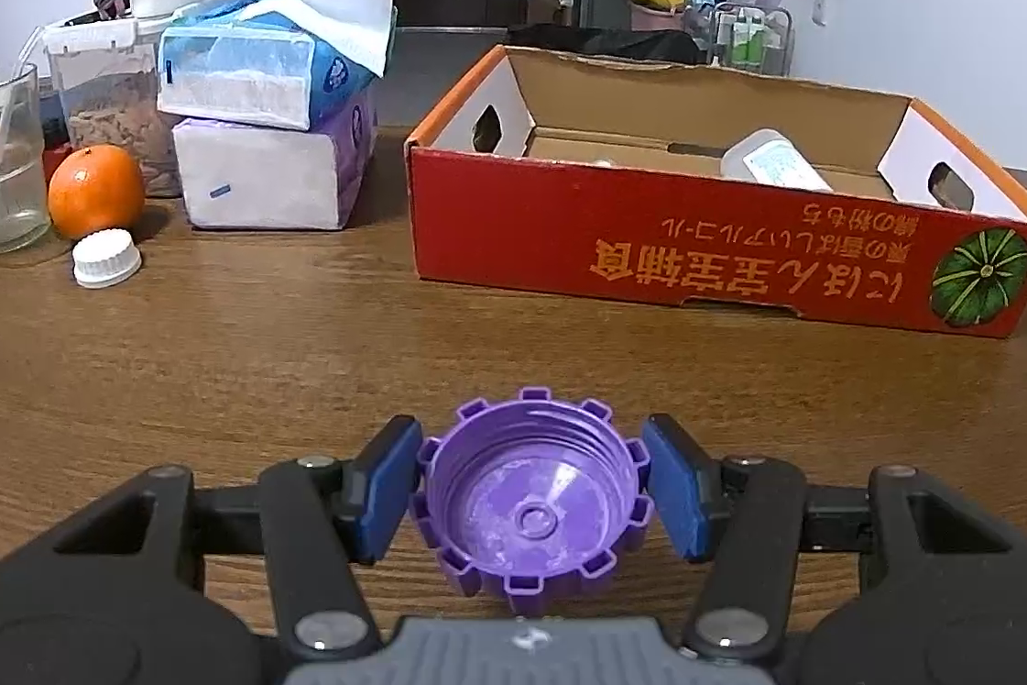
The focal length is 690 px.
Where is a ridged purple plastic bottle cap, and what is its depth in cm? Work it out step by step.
Location: (534, 509)
Endpoints: (426, 544), (640, 441)
Span in pixels = sqrt((640 - 426)**2 + (544 - 441)**2) = 237 px
Actual span ~ 5.1 cm
Distance = focal length * actual span / span in pixels = 690 * 5.1 / 237 = 14.8 cm
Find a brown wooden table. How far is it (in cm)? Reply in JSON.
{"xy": [218, 367], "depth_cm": 27.4}
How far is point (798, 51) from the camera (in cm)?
185.4
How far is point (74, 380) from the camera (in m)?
0.257
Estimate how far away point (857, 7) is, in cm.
147.2
